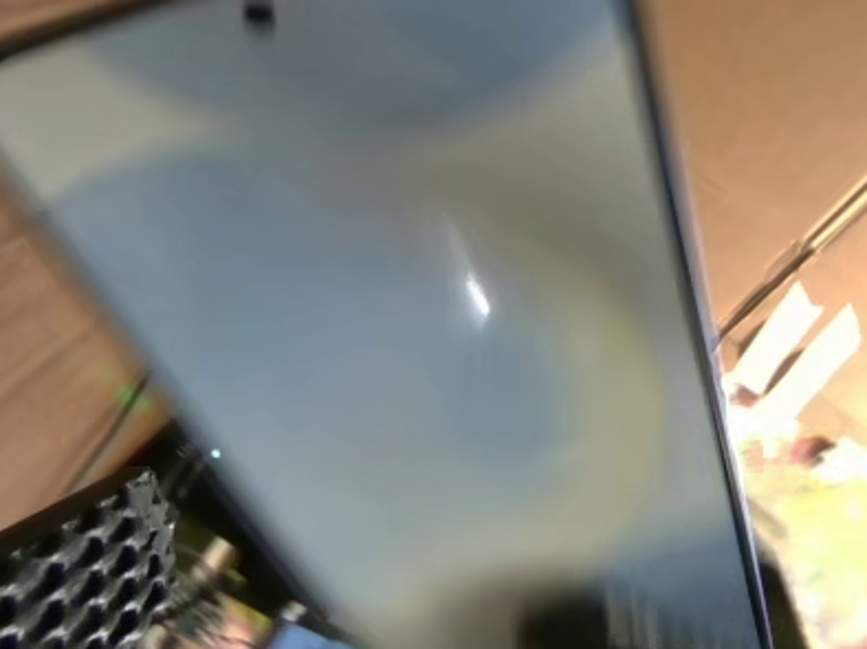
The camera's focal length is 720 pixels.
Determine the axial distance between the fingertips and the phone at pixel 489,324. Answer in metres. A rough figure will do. Approximately 0.02 m
